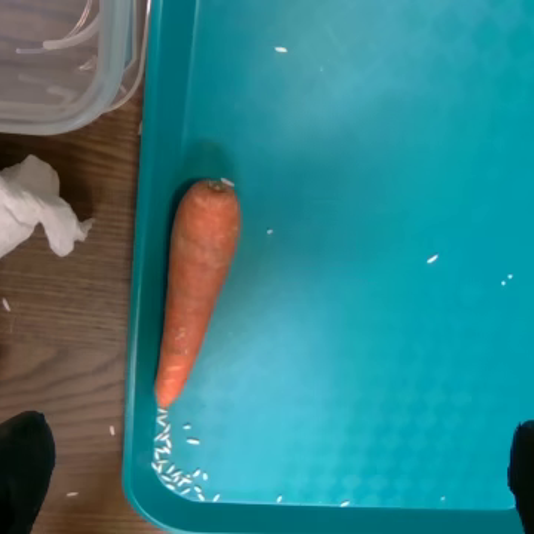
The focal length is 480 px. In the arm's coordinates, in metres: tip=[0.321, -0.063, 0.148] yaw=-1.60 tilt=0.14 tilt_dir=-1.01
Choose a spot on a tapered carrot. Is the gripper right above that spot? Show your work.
Tapered carrot: at (208, 223)
Spot straight below the gripper: (245, 221)
Offset right in the image ≈ -0.017 m
Offset up in the image ≈ 0.008 m
Image right, in the arm's axes = (cos(yaw), sin(yaw)) = (cos(-1.60), sin(-1.60)) = (-0.029, -1.000)
Image up, in the arm's axes = (-sin(yaw), cos(yaw)) = (1.000, -0.029)
Move = offset right × image right + offset up × image up = -0.017 × (-0.029, -1.000) + 0.008 × (1.000, -0.029) = (0.008, 0.017) m
Goal = tip + move = (0.321, -0.063) + (0.008, 0.017) = (0.329, -0.046) m
Distance to move = √(0.008² + 0.017²) = 0.019 m
Lined up (within 0.02 m)? 0.019 < 0.02, so yes
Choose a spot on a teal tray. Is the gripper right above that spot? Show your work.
Teal tray: at (451, 140)
Spot straight below the gripper: (245, 221)
Offset right in the image ≈ 0.099 m
Offset up in the image ≈ 0.039 m
Image right, in the arm's axes = (cos(yaw), sin(yaw)) = (cos(-1.60), sin(-1.60)) = (-0.029, -1.000)
Image up, in the arm's axes = (-sin(yaw), cos(yaw)) = (1.000, -0.029)
Move = offset right × image right + offset up × image up = 0.099 × (-0.029, -1.000) + 0.039 × (1.000, -0.029) = (0.036, -0.100) m
Goal = tip + move = (0.321, -0.063) + (0.036, -0.100) = (0.357, -0.163) m
Distance to move = √(0.036² + (-0.100)²) = 0.106 m
Lined up (within 0.02 m)? 0.106 ≥ 0.02, so no
